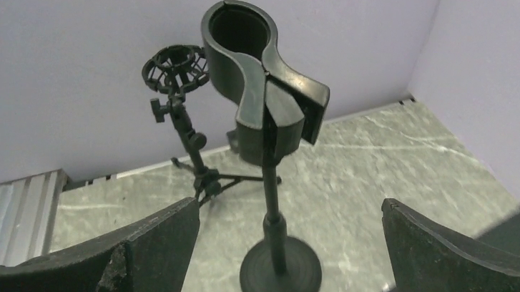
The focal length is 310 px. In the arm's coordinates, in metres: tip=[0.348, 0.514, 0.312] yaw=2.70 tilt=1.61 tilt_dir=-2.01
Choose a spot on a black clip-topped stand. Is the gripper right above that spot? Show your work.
Black clip-topped stand: pixel (267, 117)
Going straight down, the gripper lands: below the image
Gap right in the image: about -0.011 m
Gap up in the image: about 0.042 m
Image right, in the arm's axes = (cos(yaw), sin(yaw)) = (cos(2.70), sin(2.70)) = (-0.904, 0.427)
Image up, in the arm's axes = (-sin(yaw), cos(yaw)) = (-0.427, -0.904)
Move = gap right * image right + gap up * image up = -0.011 * (-0.904, 0.427) + 0.042 * (-0.427, -0.904) = (-0.008, -0.043) m
Target = tip + move = (0.348, 0.514) + (-0.008, -0.043) = (0.340, 0.471) m
Length of the move = sqrt((-0.008)^2 + (-0.043)^2) = 0.044 m
Lined up (within 0.02 m)? 0.044 >= 0.02, so no
